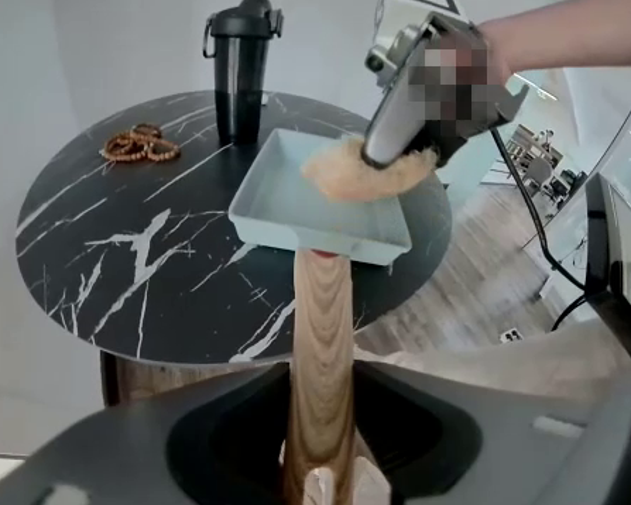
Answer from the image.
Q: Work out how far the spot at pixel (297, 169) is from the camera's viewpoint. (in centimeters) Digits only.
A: 28.9
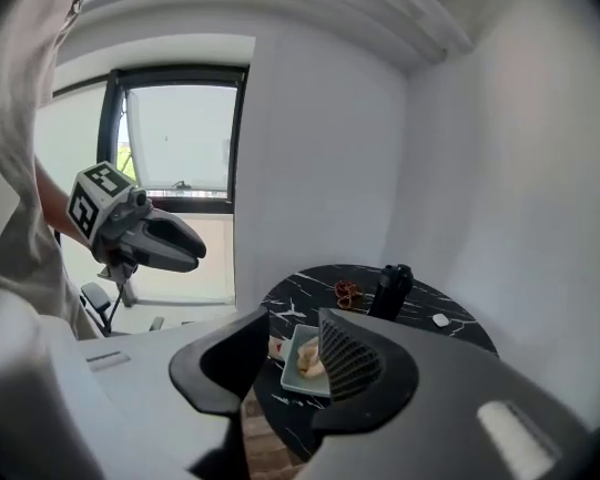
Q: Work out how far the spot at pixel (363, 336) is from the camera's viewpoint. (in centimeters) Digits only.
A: 7.1
